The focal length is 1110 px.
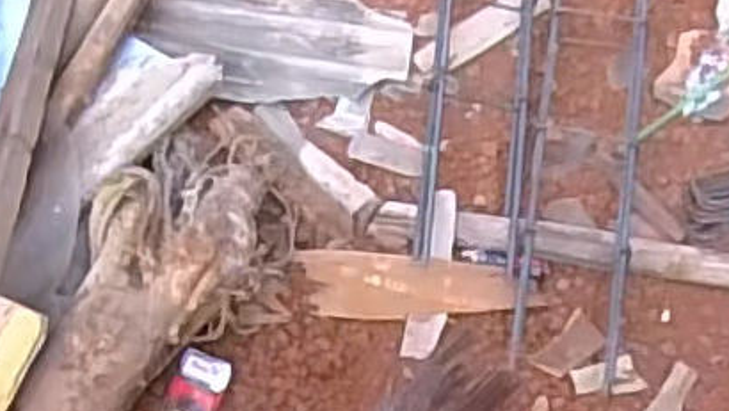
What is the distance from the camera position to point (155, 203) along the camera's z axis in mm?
1451

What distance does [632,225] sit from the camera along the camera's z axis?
161.4 cm

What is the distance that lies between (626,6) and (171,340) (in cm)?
92.9

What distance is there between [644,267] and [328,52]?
59.6cm

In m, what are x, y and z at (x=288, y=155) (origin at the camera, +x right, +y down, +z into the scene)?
(-0.111, -0.073, 1.631)

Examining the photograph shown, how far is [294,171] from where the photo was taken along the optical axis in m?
1.634

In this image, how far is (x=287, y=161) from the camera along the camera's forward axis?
5.333 feet

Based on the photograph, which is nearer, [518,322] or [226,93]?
[518,322]

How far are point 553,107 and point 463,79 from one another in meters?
0.152

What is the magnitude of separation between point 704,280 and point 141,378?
31.55 inches

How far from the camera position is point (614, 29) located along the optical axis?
1781 millimetres

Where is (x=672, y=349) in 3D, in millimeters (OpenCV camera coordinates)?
(437, 204, 1567)

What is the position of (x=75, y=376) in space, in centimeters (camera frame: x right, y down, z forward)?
(-35.0, 20.7, 134.1)

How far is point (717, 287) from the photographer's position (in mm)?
1590

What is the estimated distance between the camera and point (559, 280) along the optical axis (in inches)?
63.13

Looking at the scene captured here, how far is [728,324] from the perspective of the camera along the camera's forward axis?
1.587 m

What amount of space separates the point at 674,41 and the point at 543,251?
443 mm

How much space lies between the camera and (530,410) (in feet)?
4.971

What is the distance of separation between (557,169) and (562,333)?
266 millimetres
